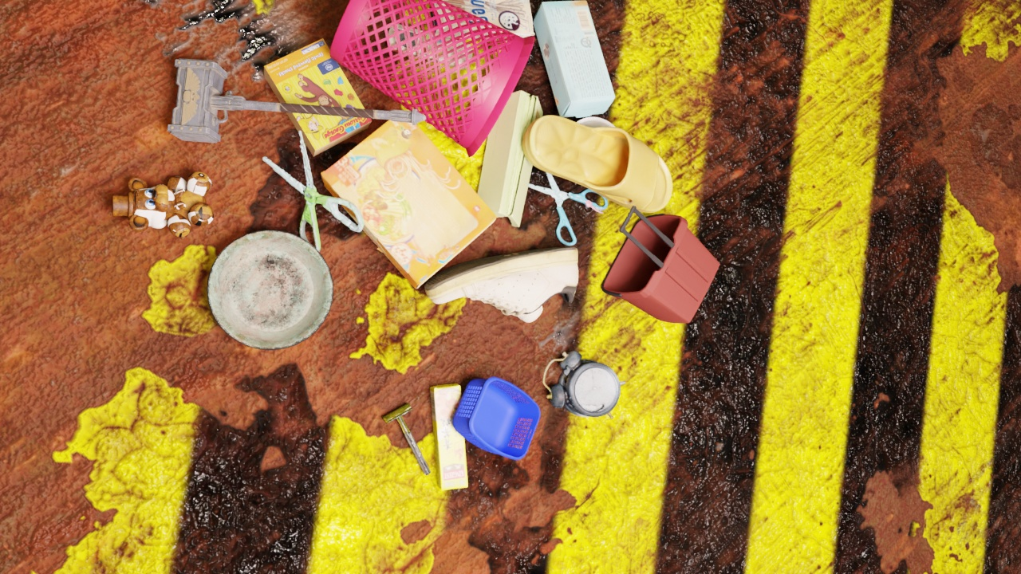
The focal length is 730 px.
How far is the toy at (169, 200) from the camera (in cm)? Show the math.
Edges: (112, 214), (207, 204)
Physical size across the view ≈ 12.0 cm
Apparent size = √((207 - 112)² + (214 - 204)²) = 96 px
Distance from the camera = focal length · physical size / apparent size = 730 · 12.0 / 96 = 91.2 cm
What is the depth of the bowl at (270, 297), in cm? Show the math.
Edges: (208, 290), (333, 290)
Physical size across the view ≈ 16.7 cm
Apparent size = 333 - 208 = 125 px
Distance from the camera = focal length · physical size / apparent size = 730 · 16.7 / 125 = 97.5 cm
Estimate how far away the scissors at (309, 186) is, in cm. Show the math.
Edges: (298, 135), (363, 228)
Physical size across the view ≈ 14.8 cm
Apparent size = √((363 - 298)² + (228 - 135)²) = 113 px
Distance from the camera = focal length · physical size / apparent size = 730 · 14.8 / 113 = 95.6 cm
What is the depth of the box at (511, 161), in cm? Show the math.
Edges: (521, 90), (497, 216)
Physical size across the view ≈ 18.8 cm
Apparent size = √((521 - 497)² + (216 - 90)²) = 128 px
Distance from the camera = focal length · physical size / apparent size = 730 · 18.8 / 128 = 107.2 cm
